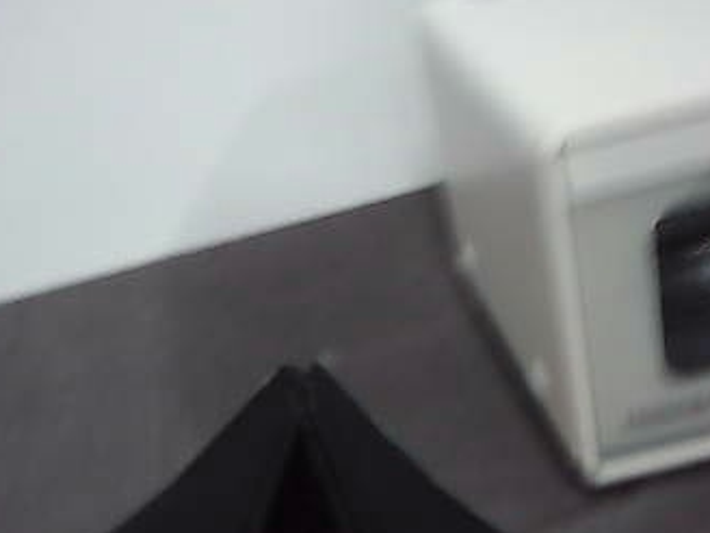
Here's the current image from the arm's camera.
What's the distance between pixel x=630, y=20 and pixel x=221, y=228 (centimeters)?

Roughly 40.2 cm

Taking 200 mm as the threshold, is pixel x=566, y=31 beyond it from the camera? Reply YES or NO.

YES

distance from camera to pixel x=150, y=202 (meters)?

Roughly 0.757 m

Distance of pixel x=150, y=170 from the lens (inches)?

Roughly 29.3 in

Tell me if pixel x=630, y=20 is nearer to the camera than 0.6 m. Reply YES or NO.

YES

